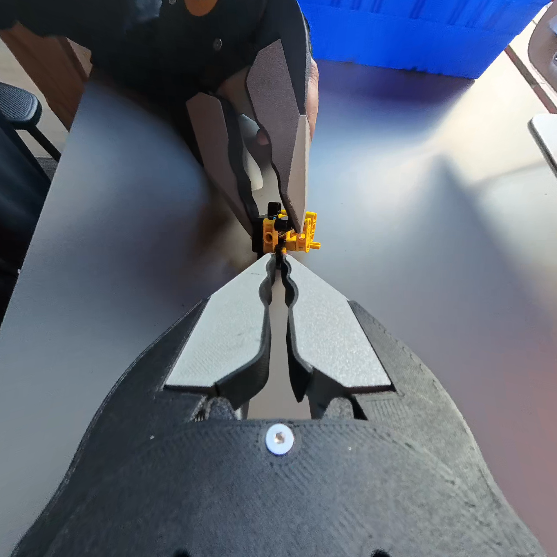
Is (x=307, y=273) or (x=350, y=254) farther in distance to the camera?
(x=350, y=254)

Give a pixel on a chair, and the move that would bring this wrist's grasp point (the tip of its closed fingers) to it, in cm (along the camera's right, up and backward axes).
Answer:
[18,105], offset (-38.3, 24.0, -19.1)

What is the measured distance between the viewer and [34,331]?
156mm

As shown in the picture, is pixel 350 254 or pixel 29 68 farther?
pixel 29 68

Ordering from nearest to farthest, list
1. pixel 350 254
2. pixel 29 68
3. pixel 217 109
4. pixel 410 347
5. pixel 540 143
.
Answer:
pixel 217 109 → pixel 410 347 → pixel 350 254 → pixel 540 143 → pixel 29 68

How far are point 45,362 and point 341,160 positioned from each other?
297mm

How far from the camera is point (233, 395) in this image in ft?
0.220

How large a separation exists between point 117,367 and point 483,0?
0.498 metres

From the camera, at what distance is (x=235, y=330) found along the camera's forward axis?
0.081 meters

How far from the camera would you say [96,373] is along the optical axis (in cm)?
15.1

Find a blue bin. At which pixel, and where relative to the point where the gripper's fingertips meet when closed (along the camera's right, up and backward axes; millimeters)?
(422,36), offset (176, 282, -133)

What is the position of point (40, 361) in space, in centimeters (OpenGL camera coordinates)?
(-15.2, -5.3, -15.0)

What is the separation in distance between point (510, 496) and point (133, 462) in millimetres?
229

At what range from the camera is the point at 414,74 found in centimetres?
32.3

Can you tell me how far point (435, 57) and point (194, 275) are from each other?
0.416 metres

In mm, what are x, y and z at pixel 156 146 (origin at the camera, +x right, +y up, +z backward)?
(-118, 128, -227)

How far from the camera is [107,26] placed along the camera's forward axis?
21.5 cm

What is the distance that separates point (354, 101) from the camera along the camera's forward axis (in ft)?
0.941

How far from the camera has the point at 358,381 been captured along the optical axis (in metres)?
0.066
